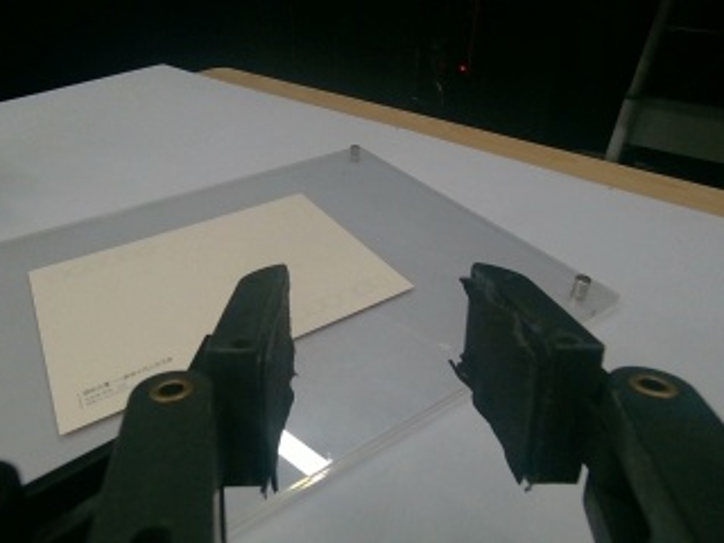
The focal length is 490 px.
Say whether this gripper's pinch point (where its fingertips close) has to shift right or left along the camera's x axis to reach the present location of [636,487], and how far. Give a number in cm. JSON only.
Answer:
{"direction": "right", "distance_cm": 2.8}

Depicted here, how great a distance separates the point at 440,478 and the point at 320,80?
1569 mm

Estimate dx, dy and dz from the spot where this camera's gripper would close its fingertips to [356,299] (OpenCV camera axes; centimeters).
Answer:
(-0.6, 0.9, 15.9)

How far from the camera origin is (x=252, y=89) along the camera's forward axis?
1.910 ft

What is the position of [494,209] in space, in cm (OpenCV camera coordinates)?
(9.5, -4.5, 35.9)

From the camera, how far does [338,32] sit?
1570 mm

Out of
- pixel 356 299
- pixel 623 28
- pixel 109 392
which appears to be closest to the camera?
pixel 109 392

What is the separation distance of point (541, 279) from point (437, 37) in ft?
6.059

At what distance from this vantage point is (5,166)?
0.397 metres

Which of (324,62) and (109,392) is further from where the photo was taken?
(324,62)

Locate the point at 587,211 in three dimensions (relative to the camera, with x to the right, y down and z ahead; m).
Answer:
(0.161, -0.043, 0.361)

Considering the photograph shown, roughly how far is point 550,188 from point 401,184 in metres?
0.115

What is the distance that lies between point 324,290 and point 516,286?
0.628 feet

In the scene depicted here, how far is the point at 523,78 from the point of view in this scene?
179.1cm

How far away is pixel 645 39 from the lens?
153.6cm

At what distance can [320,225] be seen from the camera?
0.333 meters

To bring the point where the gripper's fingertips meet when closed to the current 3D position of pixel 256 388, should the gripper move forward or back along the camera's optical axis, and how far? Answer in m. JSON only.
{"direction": "back", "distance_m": 0.042}

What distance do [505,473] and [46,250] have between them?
292 millimetres

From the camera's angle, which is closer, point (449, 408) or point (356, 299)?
point (449, 408)

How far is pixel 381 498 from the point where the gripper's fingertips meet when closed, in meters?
0.104

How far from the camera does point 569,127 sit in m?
1.778

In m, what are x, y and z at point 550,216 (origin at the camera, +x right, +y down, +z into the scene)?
(0.133, -0.039, 0.355)

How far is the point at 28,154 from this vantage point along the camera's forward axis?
16.30 inches

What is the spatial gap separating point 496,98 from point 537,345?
2.017m

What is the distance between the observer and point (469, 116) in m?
2.043

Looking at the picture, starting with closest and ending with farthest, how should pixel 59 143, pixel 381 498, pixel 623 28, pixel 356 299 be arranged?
pixel 381 498 < pixel 356 299 < pixel 59 143 < pixel 623 28

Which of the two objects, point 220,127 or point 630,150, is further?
point 630,150
